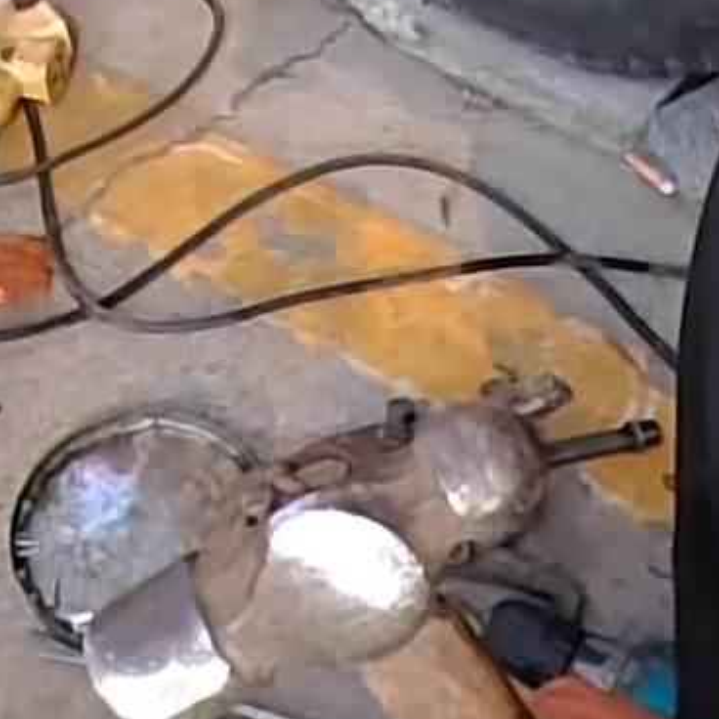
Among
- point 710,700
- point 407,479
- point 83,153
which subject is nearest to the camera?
point 407,479

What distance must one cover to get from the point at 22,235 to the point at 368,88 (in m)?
0.28

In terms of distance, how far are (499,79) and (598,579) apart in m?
0.39

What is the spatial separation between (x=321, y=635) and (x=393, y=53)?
2.461ft

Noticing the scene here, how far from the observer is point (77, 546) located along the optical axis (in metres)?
0.74

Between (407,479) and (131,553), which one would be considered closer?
(407,479)

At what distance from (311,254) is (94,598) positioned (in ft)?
0.89

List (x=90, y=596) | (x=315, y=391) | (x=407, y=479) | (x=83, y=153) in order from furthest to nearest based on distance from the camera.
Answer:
(x=83, y=153)
(x=315, y=391)
(x=90, y=596)
(x=407, y=479)

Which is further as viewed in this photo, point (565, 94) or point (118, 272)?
point (565, 94)

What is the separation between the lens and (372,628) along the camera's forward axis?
0.958 ft

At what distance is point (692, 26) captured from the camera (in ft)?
2.84

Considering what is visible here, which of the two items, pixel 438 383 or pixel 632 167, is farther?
pixel 632 167

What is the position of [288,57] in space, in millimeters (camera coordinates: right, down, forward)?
(-54, -229, 975)

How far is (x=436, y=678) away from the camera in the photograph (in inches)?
12.16

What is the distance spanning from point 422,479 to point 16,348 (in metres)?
0.57

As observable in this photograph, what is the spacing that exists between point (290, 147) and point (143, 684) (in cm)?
67.2

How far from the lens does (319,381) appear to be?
82.0 cm

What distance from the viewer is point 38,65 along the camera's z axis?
898mm

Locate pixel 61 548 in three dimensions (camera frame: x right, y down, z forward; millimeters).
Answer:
(-168, 106, 742)

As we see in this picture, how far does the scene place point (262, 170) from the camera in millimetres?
912

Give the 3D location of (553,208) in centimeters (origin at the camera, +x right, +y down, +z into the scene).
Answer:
(13.7, -10.7, 91.5)

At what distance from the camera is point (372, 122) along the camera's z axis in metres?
0.95

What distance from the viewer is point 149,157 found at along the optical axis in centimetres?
90.8
